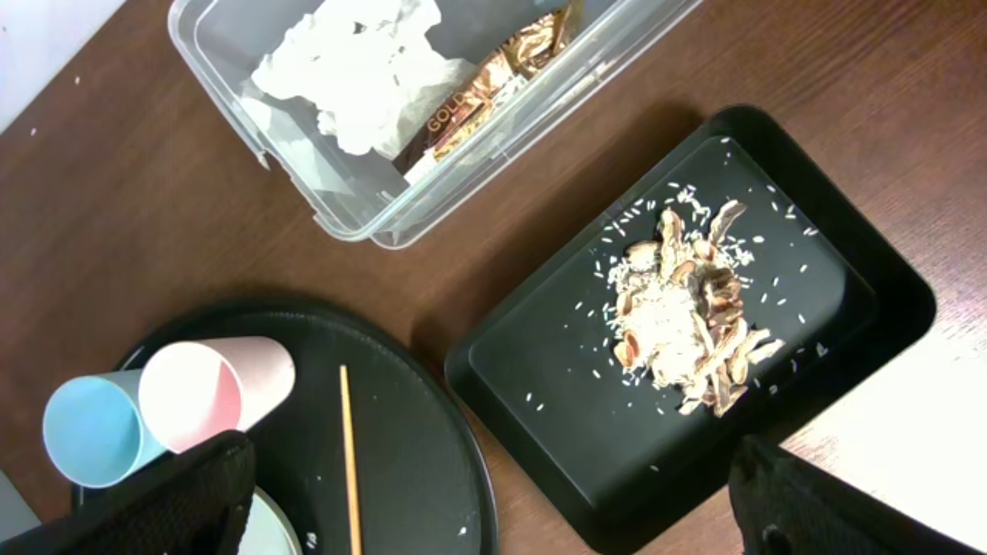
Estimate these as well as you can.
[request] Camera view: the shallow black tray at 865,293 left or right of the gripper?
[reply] right
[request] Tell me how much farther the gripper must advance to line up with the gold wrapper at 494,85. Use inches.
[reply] 11.3 in
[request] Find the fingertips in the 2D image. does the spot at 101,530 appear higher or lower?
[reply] lower
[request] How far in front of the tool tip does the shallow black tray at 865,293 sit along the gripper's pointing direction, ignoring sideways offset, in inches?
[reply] 9.2 in
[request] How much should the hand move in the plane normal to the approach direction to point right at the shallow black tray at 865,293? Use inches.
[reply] 10.1 in to the right, 3.2 in down
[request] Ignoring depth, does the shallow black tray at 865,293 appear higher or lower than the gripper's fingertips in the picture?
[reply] higher
